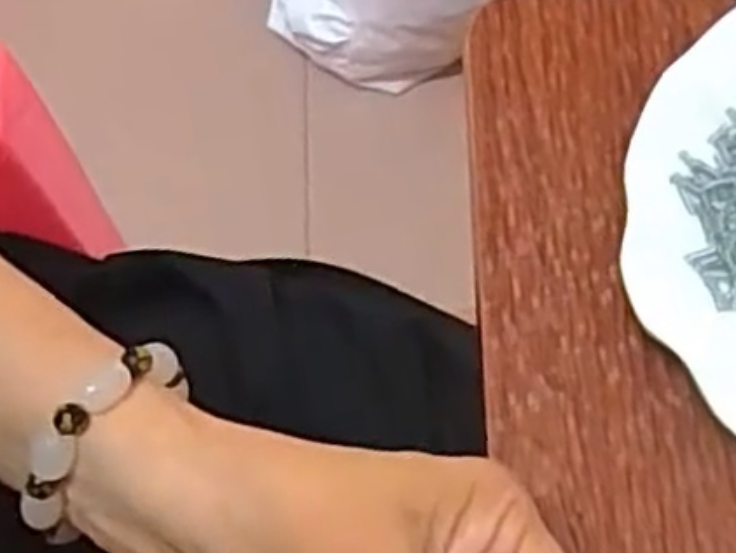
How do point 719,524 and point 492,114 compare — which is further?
point 492,114

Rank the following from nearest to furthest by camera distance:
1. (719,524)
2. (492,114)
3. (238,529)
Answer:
1. (238,529)
2. (719,524)
3. (492,114)

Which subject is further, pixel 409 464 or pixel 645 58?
pixel 645 58

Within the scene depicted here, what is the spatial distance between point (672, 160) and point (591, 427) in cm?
9.5

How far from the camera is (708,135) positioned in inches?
14.86

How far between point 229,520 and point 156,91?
830 millimetres

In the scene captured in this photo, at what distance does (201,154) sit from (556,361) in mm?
726

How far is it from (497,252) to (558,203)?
0.098 feet

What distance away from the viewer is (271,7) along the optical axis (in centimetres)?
98.7

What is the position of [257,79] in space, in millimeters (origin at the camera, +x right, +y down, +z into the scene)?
(-101, -181, 1023)

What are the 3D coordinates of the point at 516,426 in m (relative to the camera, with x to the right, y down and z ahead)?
(0.049, 0.049, 0.360)

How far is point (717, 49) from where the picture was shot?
0.38 m

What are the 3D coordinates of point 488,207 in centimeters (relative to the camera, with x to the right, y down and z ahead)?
(4.2, -2.4, 38.7)

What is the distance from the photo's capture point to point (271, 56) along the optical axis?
1012mm

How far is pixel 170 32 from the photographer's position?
1.02 m

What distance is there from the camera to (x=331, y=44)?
0.94m

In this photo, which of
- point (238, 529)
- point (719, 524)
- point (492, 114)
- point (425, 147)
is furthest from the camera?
point (425, 147)

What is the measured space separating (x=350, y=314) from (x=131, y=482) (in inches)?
9.21

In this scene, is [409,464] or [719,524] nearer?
[409,464]

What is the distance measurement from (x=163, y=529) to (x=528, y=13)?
23.7 cm

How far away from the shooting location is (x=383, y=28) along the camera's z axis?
90.7 cm

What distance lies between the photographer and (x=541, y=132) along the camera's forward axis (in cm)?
39.6

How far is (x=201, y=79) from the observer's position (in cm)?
103.4
